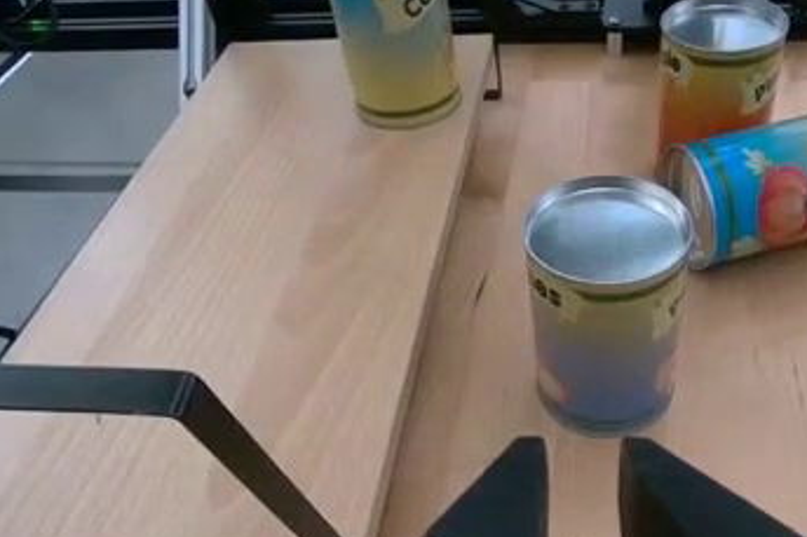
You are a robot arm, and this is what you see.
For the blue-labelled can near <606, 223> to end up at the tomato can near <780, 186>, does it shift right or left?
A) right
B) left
A)
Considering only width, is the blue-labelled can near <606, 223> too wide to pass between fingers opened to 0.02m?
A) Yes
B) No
A)
